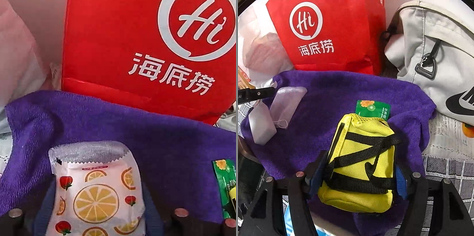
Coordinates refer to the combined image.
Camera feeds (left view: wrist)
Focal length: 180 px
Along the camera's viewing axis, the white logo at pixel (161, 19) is 12.9 centimeters out.
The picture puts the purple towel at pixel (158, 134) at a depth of 21.5 centimeters.
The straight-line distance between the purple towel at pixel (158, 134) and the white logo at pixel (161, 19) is 13.4 centimeters.
